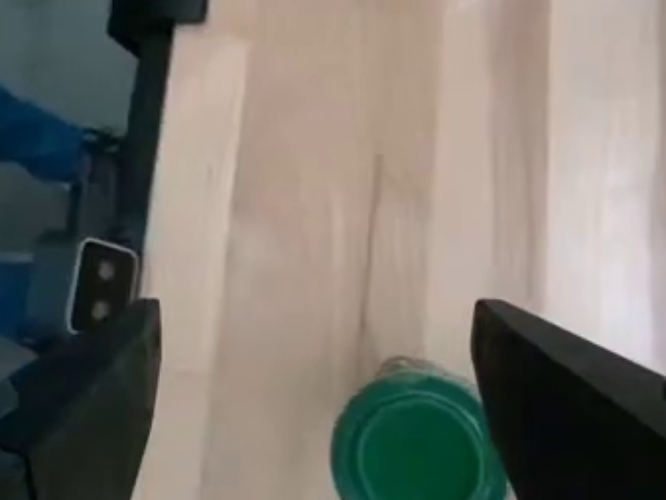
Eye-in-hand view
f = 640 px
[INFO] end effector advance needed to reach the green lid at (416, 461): 3.2cm
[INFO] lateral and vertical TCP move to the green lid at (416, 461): Right: 2.9cm, down: 5.9cm
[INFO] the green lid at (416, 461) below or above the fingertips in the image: Below
